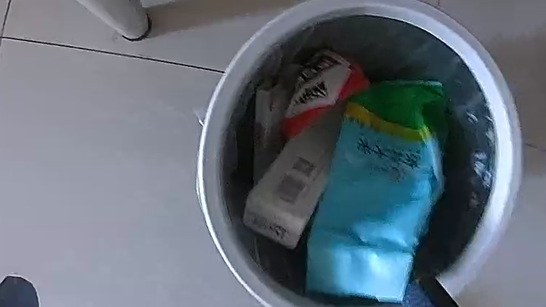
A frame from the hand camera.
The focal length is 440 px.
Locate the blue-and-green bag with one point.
(373, 194)
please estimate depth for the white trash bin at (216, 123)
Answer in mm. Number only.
313
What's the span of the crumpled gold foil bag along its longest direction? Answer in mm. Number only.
Crumpled gold foil bag not visible.
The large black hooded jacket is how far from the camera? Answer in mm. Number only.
Not in this picture.
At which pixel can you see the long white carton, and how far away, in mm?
(287, 184), 332 millimetres
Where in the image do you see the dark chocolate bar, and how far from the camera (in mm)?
Dark chocolate bar not found.
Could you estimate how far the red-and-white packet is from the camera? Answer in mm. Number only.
338
